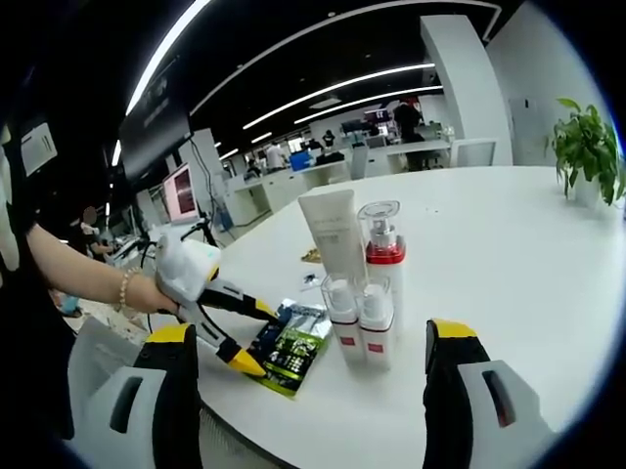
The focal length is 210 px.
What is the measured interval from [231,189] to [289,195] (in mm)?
1355

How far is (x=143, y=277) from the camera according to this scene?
0.206 meters

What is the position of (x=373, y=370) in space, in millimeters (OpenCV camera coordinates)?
(73, 157, 194)

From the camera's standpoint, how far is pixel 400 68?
322.7cm

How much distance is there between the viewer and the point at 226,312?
0.383m

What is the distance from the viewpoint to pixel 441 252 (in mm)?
341

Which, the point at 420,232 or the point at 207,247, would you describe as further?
the point at 420,232

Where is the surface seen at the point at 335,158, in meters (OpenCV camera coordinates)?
(0.340, -1.013, 2.609)

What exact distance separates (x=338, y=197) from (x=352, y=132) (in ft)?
17.449

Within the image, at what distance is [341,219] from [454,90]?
2.812 meters

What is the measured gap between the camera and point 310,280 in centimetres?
40.5

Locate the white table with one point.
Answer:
(509,255)

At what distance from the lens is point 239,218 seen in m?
3.775

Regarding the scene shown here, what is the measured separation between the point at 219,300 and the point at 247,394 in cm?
14.1

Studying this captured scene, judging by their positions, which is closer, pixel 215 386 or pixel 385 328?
pixel 385 328

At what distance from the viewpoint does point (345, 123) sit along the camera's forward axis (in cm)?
474.0

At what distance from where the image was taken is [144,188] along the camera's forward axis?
3.878 meters

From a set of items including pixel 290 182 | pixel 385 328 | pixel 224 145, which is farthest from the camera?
pixel 224 145
